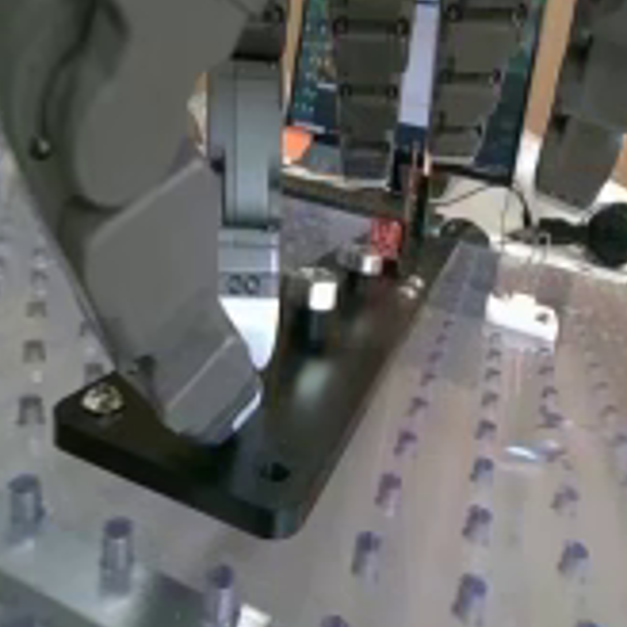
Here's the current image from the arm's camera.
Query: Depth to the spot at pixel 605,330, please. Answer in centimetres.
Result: 31.3 centimetres.
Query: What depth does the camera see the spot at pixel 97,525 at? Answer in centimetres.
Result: 11.3 centimetres.
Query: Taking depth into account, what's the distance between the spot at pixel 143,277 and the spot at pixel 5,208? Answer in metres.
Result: 0.301 metres.
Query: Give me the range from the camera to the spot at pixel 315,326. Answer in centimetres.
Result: 20.3 centimetres.
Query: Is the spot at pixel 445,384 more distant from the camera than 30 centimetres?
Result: No.
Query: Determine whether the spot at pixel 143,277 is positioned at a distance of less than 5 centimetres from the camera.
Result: No.
